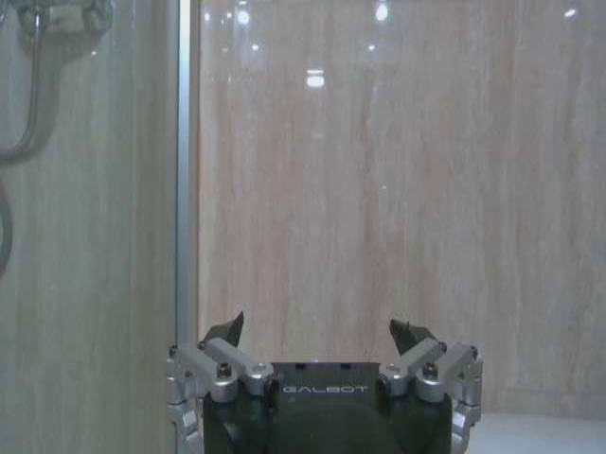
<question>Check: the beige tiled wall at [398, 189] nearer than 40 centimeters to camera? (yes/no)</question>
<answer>No.</answer>
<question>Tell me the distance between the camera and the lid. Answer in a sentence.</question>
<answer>I can't find the lid in this picture.</answer>
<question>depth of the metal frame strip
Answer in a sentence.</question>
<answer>The metal frame strip has a depth from the camera of 61.1 centimeters.</answer>
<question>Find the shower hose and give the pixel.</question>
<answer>[34, 85]</answer>
